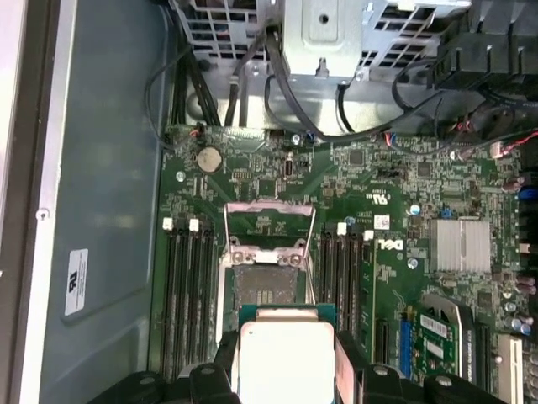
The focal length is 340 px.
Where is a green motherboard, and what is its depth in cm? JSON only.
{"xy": [387, 205], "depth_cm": 27.8}
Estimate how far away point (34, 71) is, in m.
0.13
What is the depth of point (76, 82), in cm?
15.4
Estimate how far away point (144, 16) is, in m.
0.23
